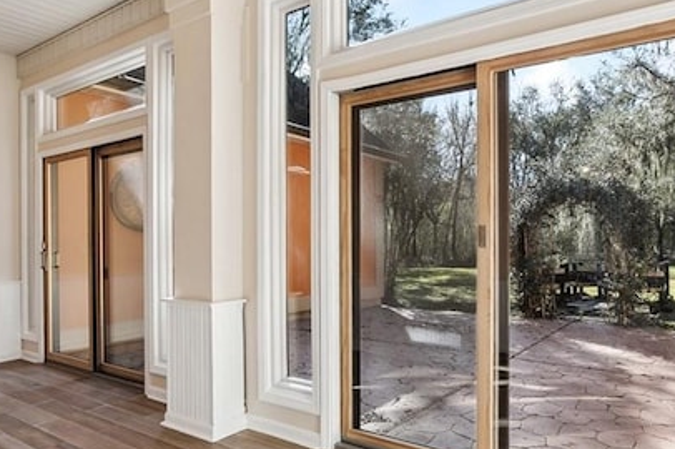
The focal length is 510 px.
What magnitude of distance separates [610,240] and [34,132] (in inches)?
223

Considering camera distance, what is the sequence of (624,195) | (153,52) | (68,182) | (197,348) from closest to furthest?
(624,195) < (197,348) < (153,52) < (68,182)

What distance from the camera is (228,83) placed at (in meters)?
3.39

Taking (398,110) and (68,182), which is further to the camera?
(68,182)

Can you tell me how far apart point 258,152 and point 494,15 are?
1.67 metres

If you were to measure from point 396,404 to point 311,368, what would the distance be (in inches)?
23.0

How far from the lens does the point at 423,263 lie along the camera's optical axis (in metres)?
2.77

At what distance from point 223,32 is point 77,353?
11.6ft

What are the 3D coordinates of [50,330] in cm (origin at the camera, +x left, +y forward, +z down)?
(291, 540, 108)

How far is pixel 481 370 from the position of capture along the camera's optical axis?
8.10ft

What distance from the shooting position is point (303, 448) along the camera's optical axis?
305cm

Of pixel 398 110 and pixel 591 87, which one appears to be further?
pixel 398 110

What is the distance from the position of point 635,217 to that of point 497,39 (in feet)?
3.43

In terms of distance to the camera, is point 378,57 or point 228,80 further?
point 228,80

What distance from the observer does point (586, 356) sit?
2.24 meters

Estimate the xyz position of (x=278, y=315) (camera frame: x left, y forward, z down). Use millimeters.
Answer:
(374, 3335, 592)

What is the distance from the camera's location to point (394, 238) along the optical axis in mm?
2884

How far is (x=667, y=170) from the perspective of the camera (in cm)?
200

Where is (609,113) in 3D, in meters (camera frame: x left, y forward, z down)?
(-1.20, 2.15, -0.49)

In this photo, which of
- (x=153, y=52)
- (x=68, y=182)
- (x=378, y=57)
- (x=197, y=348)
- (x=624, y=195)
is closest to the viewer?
(x=624, y=195)

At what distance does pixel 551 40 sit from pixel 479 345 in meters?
1.48

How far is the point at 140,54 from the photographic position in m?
4.41

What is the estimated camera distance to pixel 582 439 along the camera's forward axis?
88.4 inches
